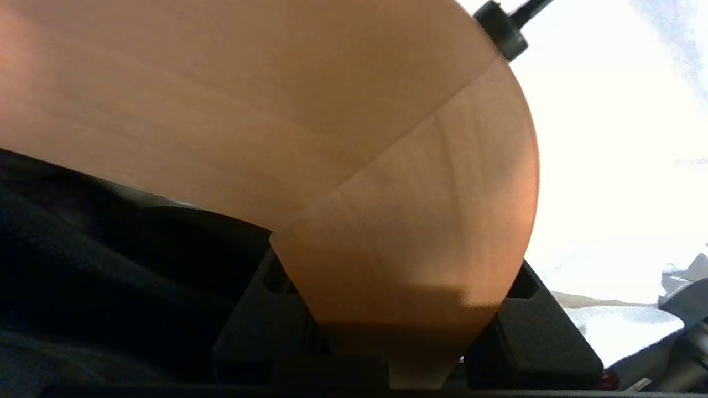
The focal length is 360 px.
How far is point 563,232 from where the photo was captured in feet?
0.592

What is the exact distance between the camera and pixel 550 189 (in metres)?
0.168

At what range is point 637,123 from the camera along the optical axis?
0.156 meters

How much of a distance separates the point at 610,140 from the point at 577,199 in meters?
0.030

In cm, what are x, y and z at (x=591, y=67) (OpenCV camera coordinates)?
(9.1, -5.2, 14.2)

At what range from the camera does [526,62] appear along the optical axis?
14.1 centimetres

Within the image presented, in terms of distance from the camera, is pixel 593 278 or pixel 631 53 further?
pixel 593 278

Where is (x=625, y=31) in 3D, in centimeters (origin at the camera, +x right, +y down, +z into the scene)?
(10.0, -6.4, 13.7)

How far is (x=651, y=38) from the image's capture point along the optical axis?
5.46 inches

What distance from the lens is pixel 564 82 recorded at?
0.143 m

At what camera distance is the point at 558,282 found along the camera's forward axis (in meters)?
0.191

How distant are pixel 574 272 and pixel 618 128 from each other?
7.6 centimetres

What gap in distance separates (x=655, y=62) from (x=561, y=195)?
62 mm

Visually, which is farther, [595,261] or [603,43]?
[595,261]

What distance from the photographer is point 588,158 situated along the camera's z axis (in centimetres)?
16.1

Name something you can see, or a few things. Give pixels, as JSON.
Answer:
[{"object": "wooden hanger", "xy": [388, 194]}]

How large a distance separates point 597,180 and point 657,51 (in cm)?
5.6
